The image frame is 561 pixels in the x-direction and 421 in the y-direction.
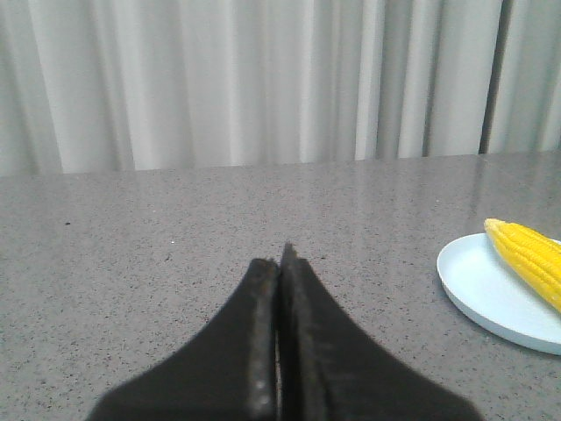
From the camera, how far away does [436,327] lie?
387 millimetres

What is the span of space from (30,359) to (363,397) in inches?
15.48

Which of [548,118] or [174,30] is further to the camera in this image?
[548,118]

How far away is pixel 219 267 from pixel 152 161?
1.212 ft

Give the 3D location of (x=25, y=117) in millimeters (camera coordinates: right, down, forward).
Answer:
(-452, -129, 768)

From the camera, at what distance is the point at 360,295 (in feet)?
1.417

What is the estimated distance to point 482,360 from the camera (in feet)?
1.152

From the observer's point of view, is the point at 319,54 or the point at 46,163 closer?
the point at 319,54

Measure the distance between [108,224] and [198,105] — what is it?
28.3cm

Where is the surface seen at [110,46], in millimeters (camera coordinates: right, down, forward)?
(-287, -243, 725)

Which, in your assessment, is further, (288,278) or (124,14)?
(124,14)

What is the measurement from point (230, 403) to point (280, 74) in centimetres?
73.7

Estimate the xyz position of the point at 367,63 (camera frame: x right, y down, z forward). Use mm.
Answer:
(150, -220, 747)

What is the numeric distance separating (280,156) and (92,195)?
0.333 meters

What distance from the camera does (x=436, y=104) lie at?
813 millimetres

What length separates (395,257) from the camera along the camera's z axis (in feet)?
1.626

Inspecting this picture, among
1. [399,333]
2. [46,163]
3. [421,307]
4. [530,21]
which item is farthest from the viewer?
[46,163]

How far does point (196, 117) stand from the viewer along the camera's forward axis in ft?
2.565

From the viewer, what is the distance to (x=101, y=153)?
791 millimetres

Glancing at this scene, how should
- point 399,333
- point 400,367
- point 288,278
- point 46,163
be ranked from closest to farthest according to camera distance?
point 400,367 < point 288,278 < point 399,333 < point 46,163

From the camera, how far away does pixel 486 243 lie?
0.497 m

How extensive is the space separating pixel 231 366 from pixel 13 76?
0.842 metres

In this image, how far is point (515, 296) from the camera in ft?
1.379
